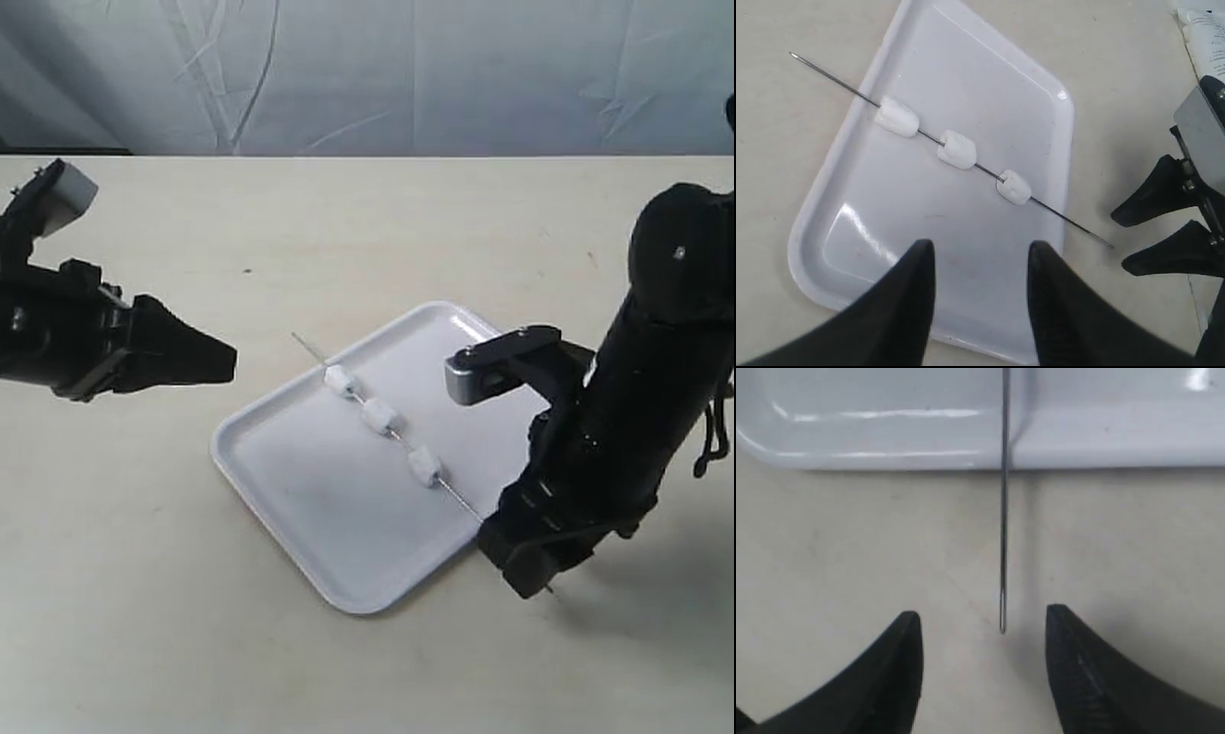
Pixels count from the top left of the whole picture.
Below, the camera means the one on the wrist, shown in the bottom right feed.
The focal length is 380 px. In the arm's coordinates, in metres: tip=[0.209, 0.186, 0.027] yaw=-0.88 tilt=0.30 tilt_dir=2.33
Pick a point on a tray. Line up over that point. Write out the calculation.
Tray: at (889, 436)
Where the gripper would land: (1009, 586)
Gap right in the picture: about -0.047 m
Gap up in the picture: about 0.057 m
Picture right, in the arm's axes = (cos(yaw), sin(yaw)) = (cos(-0.88), sin(-0.88)) = (0.637, -0.771)
Picture up, in the arm's axes = (-sin(yaw), cos(yaw)) = (0.771, 0.637)
Move = gap right * picture right + gap up * picture up = -0.047 * (0.637, -0.771) + 0.057 * (0.771, 0.637) = (0.014, 0.073) m
New position = tip + move = (0.209, 0.186) + (0.014, 0.073) = (0.223, 0.259) m
Distance to move = sqrt(0.014^2 + 0.073^2) = 0.074 m
Lined up before the move (within 0.02 m)? 0.074 >= 0.02, so no
